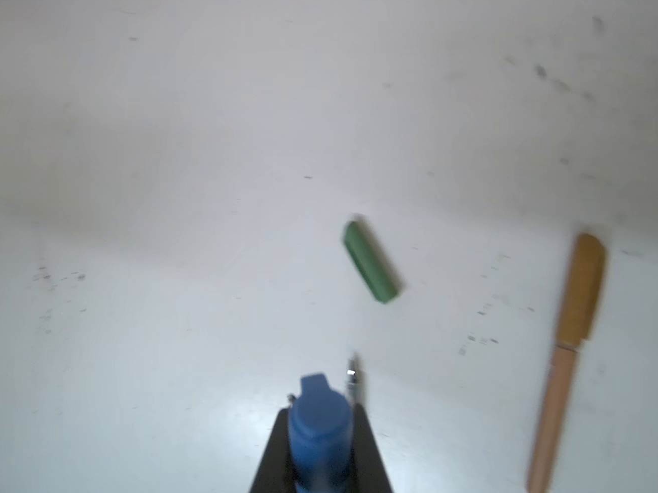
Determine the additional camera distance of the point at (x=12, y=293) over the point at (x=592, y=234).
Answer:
19.4 cm.
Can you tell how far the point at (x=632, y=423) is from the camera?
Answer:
18.8 cm.
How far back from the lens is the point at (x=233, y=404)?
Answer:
27.5 cm.
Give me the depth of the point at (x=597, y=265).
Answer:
18.9 cm.
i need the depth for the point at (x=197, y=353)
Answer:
29.1 cm.
